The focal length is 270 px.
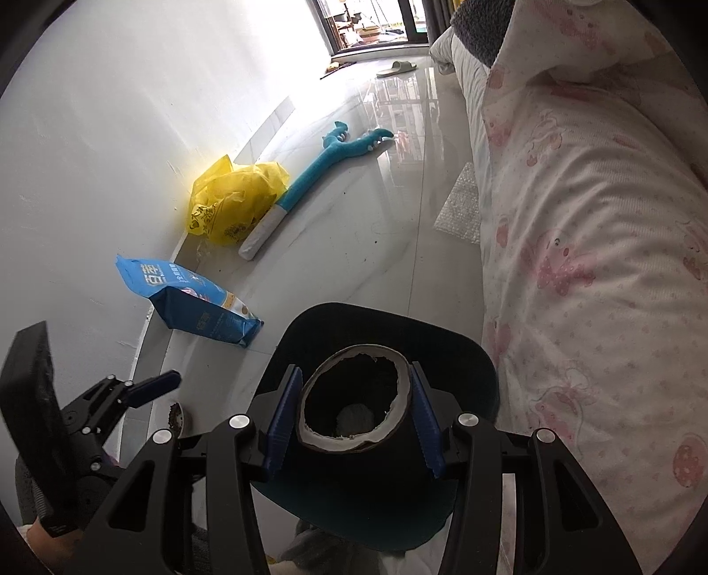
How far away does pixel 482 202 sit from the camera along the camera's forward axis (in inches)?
13.33

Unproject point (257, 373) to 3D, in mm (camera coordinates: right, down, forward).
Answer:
(-225, 176, 592)

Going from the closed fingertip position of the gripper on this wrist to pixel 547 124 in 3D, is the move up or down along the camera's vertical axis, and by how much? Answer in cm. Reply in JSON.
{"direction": "up", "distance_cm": 17.7}

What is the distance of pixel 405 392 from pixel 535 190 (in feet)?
0.58

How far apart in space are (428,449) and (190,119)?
1.05m

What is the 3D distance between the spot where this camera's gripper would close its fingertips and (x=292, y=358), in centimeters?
18.4

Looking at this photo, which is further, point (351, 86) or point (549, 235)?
point (351, 86)

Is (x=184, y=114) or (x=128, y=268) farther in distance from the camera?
(x=184, y=114)

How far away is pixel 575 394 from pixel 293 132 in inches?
51.38

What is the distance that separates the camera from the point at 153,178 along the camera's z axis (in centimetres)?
59.4

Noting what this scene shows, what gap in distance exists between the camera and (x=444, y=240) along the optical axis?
1.973 ft

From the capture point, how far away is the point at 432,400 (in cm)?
9.0

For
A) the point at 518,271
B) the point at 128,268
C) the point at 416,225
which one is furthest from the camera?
the point at 416,225

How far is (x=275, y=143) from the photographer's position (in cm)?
105.0

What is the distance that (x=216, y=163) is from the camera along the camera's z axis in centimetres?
69.5

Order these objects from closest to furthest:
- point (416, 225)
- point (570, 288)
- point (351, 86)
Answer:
point (570, 288)
point (416, 225)
point (351, 86)

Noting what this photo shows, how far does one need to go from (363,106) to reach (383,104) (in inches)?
3.65

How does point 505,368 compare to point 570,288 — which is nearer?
point 570,288

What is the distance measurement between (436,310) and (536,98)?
17.24 inches

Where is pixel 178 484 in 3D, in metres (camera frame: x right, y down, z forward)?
(-0.049, 0.053, 0.051)

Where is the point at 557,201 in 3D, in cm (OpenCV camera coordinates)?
(13.6, -6.4, 13.4)

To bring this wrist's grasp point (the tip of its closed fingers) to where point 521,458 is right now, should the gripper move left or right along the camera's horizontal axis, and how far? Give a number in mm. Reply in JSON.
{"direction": "right", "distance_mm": 49}

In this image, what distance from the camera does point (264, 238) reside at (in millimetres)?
744

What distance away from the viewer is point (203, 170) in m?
0.77

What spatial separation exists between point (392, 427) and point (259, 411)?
0.172 ft

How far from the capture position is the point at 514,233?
0.642 feet

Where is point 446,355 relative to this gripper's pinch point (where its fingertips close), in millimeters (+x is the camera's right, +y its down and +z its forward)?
(86, 17, 112)
